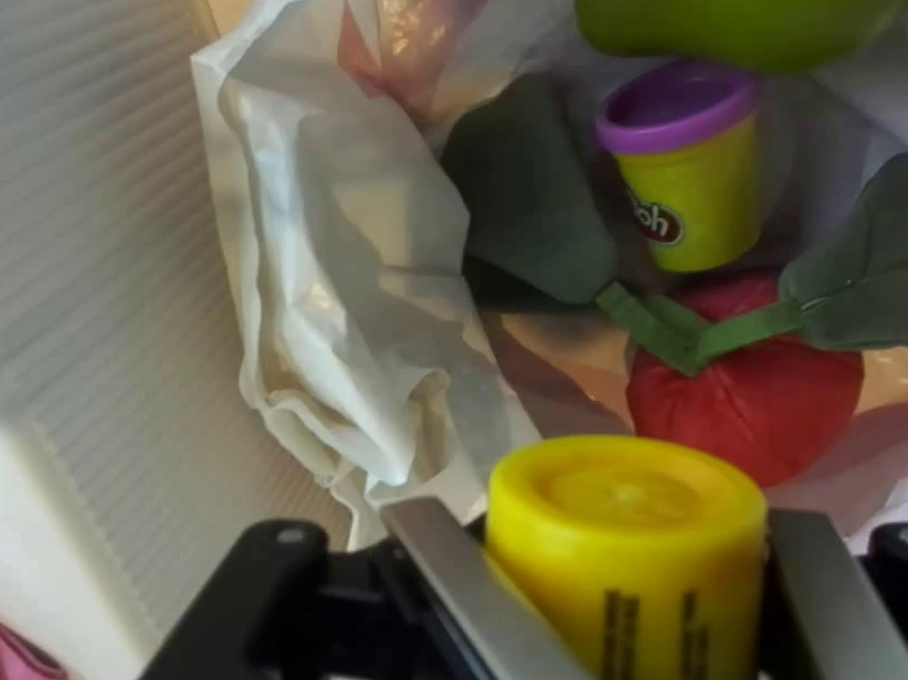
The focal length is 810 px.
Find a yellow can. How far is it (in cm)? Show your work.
Pixel: (625, 556)
Edges: (485, 548), (764, 573)
Apparent size = sqrt((764 - 485)^2 + (573 - 548)^2) = 280 px
Real size: about 3.7 cm
Depth = focal length * real size / apparent size = 810 * 3.7 / 280 = 10.7 cm
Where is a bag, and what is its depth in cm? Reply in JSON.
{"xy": [321, 248], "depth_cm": 22.9}
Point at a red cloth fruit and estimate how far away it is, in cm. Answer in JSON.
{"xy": [753, 404], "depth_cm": 26.6}
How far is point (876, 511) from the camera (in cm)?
27.1
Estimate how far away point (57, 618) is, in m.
0.259
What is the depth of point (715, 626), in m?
0.104
